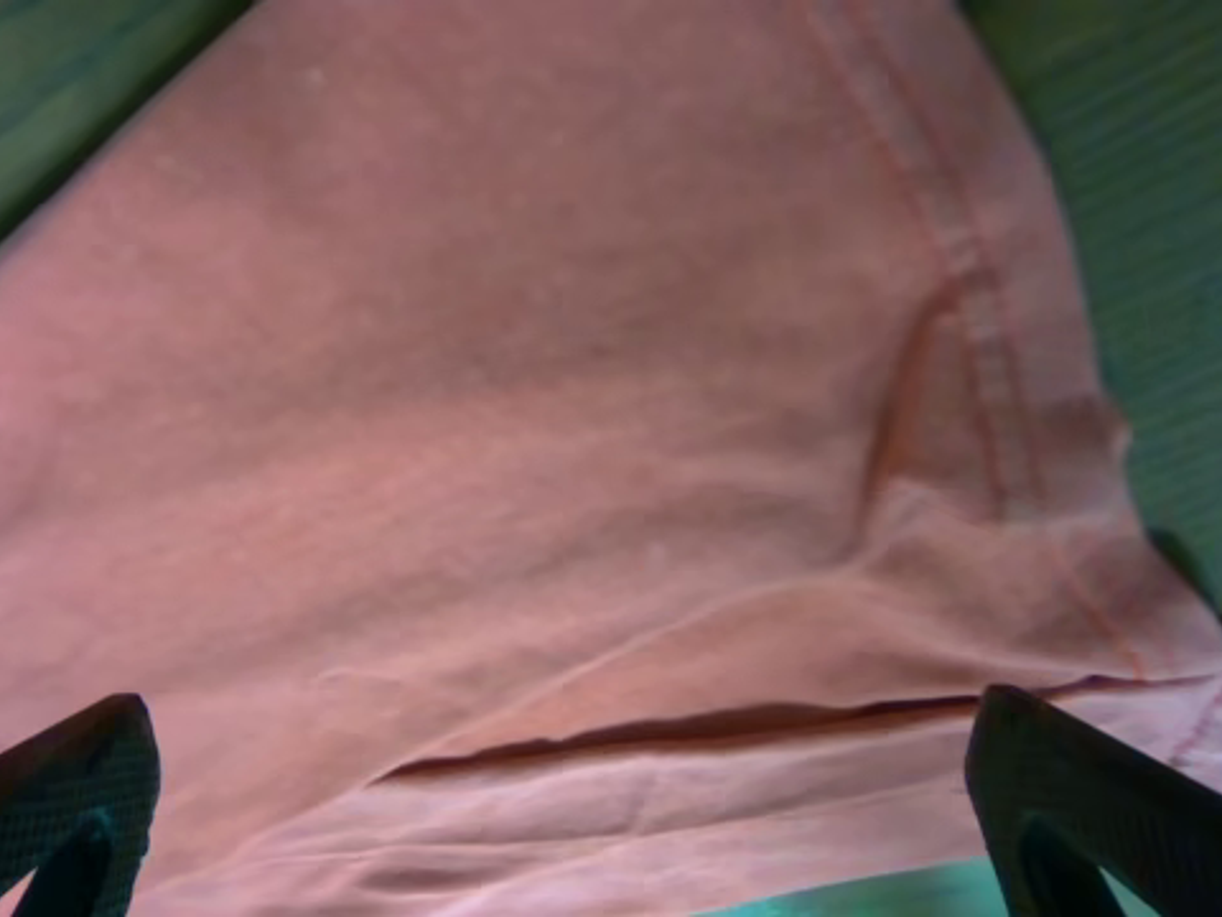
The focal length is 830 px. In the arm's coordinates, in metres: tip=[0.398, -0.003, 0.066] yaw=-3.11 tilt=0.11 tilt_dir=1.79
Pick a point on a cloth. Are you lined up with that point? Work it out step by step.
Cloth: at (502, 431)
Where the gripper would land: (549, 431)
Error right in the image ≈ -0.010 m
Error up in the image ≈ -0.001 m
Image right, in the arm's axes = (cos(yaw), sin(yaw)) = (cos(-3.11), sin(-3.11)) = (-1.000, -0.032)
Image up, in the arm's axes = (-sin(yaw), cos(yaw)) = (0.032, -1.000)
Move = error right * image right + error up * image up = -0.010 * (-1.000, -0.032) + (-0.001) * (0.032, -1.000) = (0.010, 0.001) m
Goal = tip + move = (0.398, -0.003) + (0.010, 0.001) = (0.408, -0.002) m
Length of the move = sqrt(0.010^2 + 0.001^2) = 0.010 m
Lined up (within 0.02 m)? 0.010 < 0.02, so yes
